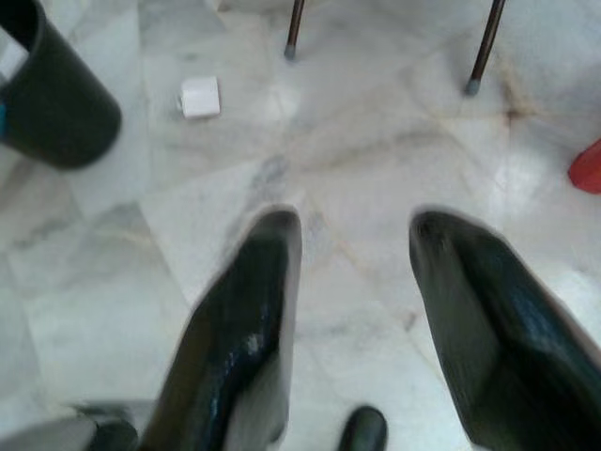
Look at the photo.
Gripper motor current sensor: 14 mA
If you stretched a string from the white scrap @ x=200, y=97 straight to the spot at pixel x=511, y=147, how long would it be? Use metres. A rough figure will do. Return JSON. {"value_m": 0.65}
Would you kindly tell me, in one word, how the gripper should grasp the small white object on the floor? Gently
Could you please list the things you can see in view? I can see a dark bin, a small white block-like object, two thin dark legs, a red object at the right edge and the dark gripper fingers over a marble-patterned floor.
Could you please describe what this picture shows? The picture looks down past two dark gripper fingers at a pale, marble-patterned floor with a small white object near a dark bin, thin dark legs at the top and something red at the right edge.
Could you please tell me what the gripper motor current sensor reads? It reads 14 mA.
